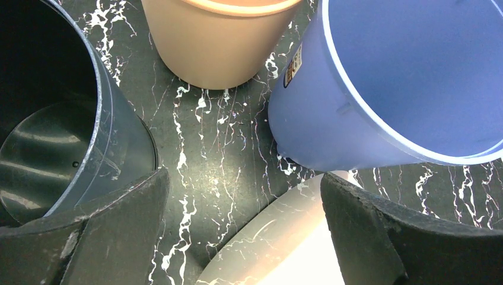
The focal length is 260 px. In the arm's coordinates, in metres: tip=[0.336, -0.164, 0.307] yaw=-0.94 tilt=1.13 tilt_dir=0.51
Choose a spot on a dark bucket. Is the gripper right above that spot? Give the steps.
Dark bucket: pixel (47, 148)
Going straight down, the gripper lands at: (206, 197)
Offset right in the picture ≈ -0.249 m
Offset up in the picture ≈ 0.073 m
Picture right, in the arm's axes = (cos(yaw), sin(yaw)) = (cos(-0.94), sin(-0.94)) = (0.590, -0.808)
Picture up, in the arm's axes = (-sin(yaw), cos(yaw)) = (0.808, 0.590)
Move = offset right × picture right + offset up × picture up = -0.249 × (0.590, -0.808) + 0.073 × (0.808, 0.590) = (-0.088, 0.244) m
Target = tip + move = (0.336, -0.164) + (-0.088, 0.244) = (0.248, 0.080) m
Distance to move = √((-0.088)² + 0.244²) = 0.259 m
Lined up (within 0.02 m)? 0.259 ≥ 0.02, so no
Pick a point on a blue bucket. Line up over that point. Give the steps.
Blue bucket: pixel (308, 119)
Going straight down, the gripper lands at: (206, 197)
Offset right in the picture ≈ 0.102 m
Offset up in the picture ≈ 0.083 m
Picture right, in the arm's axes = (cos(yaw), sin(yaw)) = (cos(-0.94), sin(-0.94)) = (0.590, -0.808)
Picture up, in the arm's axes = (-sin(yaw), cos(yaw)) = (0.808, 0.590)
Move = offset right × picture right + offset up × picture up = 0.102 × (0.590, -0.808) + 0.083 × (0.808, 0.590) = (0.127, -0.033) m
Target = tip + move = (0.336, -0.164) + (0.127, -0.033) = (0.463, -0.197) m
Distance to move = √(0.127² + (-0.033)²) = 0.131 m
Lined up before the move (within 0.02 m)? 0.131 ≥ 0.02, so no
